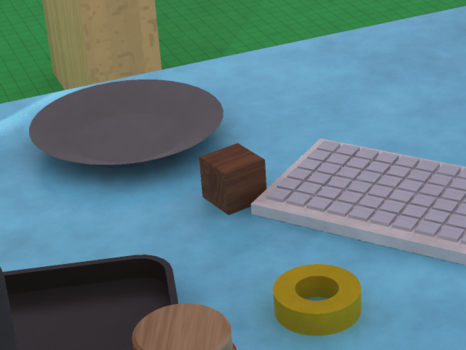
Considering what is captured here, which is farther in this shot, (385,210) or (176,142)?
(176,142)

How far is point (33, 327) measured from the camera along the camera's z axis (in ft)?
2.735

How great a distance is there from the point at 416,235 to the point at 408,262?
23 millimetres

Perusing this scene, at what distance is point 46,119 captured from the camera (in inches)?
43.71

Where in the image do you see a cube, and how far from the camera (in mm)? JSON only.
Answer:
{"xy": [232, 178], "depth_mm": 951}

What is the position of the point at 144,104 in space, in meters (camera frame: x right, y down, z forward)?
(-0.089, -0.071, 1.152)

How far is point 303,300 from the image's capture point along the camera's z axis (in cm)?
81.5

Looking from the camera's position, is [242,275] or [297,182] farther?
[297,182]

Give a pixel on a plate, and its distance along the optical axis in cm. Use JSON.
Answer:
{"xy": [126, 122], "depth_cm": 112.7}

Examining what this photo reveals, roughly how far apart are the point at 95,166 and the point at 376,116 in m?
0.278

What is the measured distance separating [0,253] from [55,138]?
0.185 meters

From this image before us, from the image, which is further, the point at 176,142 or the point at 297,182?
the point at 176,142

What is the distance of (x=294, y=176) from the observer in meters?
0.982

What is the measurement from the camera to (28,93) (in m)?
2.968

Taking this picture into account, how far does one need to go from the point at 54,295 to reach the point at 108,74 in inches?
70.75

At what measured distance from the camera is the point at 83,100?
115.0cm

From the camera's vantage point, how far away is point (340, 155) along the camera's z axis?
1010mm

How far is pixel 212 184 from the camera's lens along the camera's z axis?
0.969 meters

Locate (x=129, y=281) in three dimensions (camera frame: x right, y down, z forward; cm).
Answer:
(-8.0, 8.2, 87.9)
